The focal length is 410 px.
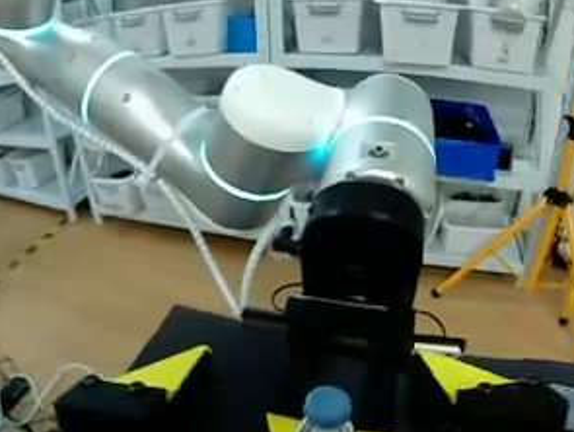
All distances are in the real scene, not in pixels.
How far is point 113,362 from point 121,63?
53.37 inches

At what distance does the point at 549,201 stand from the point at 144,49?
5.962ft

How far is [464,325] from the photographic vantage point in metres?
1.527

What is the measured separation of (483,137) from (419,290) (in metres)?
0.730

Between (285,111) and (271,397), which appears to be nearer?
(285,111)

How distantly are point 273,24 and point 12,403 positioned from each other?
178.5cm

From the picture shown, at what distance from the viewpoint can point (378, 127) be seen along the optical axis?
318 mm

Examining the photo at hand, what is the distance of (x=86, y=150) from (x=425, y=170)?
225.0 centimetres

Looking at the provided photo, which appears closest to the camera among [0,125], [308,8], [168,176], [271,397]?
[168,176]

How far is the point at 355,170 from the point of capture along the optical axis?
10.93 inches

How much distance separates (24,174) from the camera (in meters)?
2.471

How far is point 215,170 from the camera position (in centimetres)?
38.0

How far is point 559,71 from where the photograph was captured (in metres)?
1.494

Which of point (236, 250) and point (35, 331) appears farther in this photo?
point (236, 250)

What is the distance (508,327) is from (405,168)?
1537 mm

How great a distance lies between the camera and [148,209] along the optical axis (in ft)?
6.963

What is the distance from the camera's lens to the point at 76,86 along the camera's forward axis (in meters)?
0.399

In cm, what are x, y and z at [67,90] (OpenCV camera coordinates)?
(-25.2, -14.0, 40.4)

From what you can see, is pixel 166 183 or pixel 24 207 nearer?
pixel 166 183

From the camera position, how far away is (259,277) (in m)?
1.857

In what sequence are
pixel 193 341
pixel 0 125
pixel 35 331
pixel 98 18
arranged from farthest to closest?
pixel 0 125, pixel 98 18, pixel 35 331, pixel 193 341

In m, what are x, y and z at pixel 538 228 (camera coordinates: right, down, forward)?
(1.058, 0.059, 1.507)

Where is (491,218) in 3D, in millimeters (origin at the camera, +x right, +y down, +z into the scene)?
(944, 17, 1740)
